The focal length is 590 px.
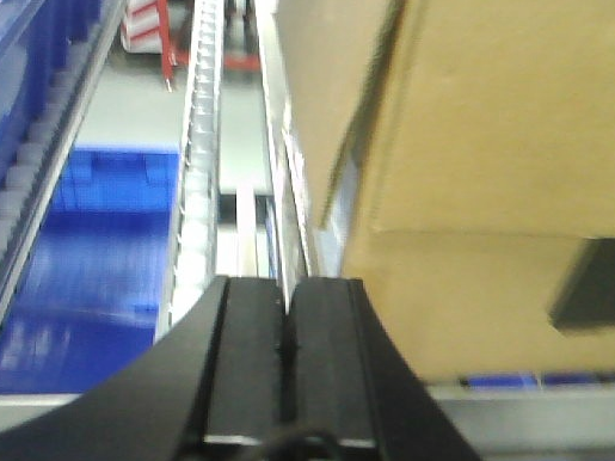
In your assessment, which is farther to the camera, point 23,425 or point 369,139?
point 369,139

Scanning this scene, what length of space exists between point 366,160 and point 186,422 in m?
0.185

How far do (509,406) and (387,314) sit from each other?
0.357 ft

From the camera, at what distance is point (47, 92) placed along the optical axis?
21.83 inches

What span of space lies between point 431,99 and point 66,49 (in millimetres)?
520

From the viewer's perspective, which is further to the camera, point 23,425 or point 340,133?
point 340,133

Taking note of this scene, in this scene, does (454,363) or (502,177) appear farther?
(454,363)

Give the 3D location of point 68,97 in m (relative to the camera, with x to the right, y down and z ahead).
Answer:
(-0.238, -0.133, 0.571)

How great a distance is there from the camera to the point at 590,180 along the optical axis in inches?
9.84

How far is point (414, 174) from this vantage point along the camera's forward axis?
238mm

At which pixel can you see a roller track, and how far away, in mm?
(200, 170), 523 mm

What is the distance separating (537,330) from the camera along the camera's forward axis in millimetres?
328

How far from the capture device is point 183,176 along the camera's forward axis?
0.514 meters

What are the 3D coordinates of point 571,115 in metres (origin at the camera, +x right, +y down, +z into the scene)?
(0.100, -0.044, 0.228)

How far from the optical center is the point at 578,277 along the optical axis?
30.2 centimetres

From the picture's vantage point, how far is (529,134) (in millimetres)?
231

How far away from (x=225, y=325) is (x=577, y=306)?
0.872 ft

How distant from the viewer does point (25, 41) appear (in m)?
0.458
